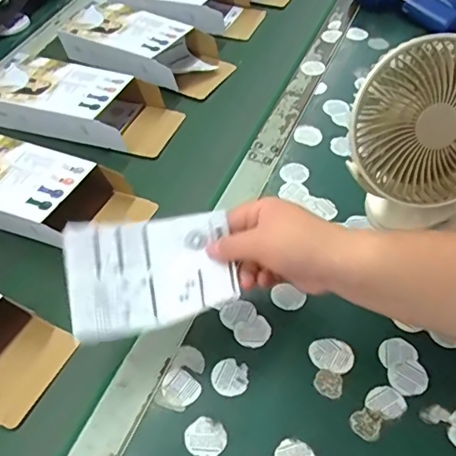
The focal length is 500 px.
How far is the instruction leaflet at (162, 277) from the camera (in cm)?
41.5
